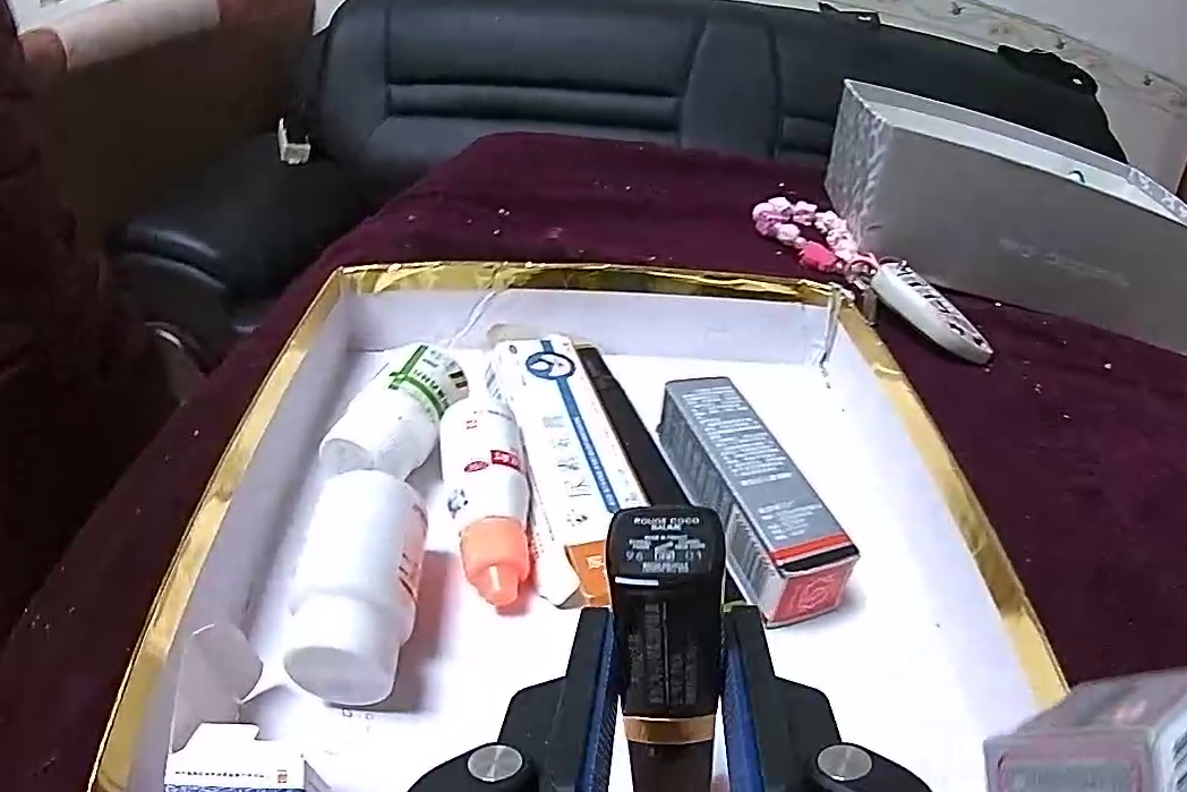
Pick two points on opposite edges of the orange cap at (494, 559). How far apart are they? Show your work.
Real size ≈ 2.6 cm
Opposite edges: (494, 517), (494, 606)
Apparent size = 606 − 517 = 89 px
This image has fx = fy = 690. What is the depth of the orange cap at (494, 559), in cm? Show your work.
Depth = focal length × real size ÷ apparent size = 690 × 2.6 ÷ 89 = 20.2 cm
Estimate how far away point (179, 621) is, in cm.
13.9
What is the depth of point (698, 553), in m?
0.103
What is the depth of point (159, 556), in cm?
18.7
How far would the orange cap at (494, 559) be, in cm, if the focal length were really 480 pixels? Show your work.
Depth = focal length × real size ÷ apparent size = 480 × 2.6 ÷ 89 = 14.0 cm
